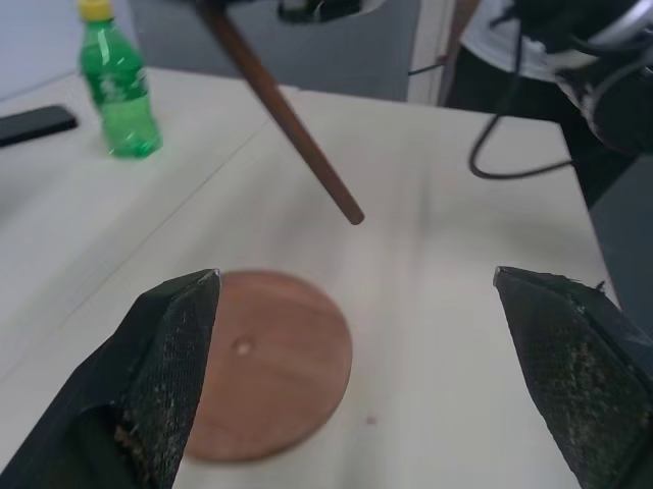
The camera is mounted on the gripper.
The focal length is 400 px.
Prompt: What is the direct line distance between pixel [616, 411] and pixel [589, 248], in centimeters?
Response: Approximately 35.8 centimeters.

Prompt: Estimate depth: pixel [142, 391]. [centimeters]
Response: I'd say 6.1 centimeters.

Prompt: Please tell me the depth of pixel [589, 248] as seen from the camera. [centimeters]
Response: It's 36.1 centimeters away.

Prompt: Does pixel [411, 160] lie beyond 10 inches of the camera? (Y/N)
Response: Y.

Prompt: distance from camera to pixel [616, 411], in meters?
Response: That's 0.061 meters.

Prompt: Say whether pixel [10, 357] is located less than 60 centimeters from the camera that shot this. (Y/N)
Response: Y.

